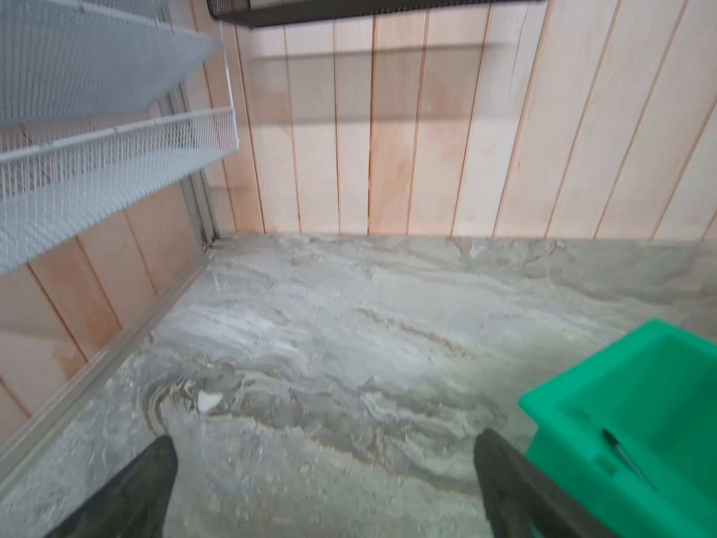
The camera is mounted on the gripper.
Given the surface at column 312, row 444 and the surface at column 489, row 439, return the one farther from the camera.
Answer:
The surface at column 312, row 444 is deeper.
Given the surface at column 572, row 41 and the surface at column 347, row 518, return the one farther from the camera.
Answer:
The surface at column 572, row 41 is deeper.
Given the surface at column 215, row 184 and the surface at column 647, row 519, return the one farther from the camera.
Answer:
The surface at column 215, row 184 is deeper.
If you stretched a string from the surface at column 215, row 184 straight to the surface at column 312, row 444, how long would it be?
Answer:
It comes to 42 cm.
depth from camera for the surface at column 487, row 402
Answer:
The surface at column 487, row 402 sits about 24 cm away.
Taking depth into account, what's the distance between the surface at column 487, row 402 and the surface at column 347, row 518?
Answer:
Roughly 13 cm.
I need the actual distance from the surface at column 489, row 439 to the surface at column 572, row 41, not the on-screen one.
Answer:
My estimate is 47 cm.
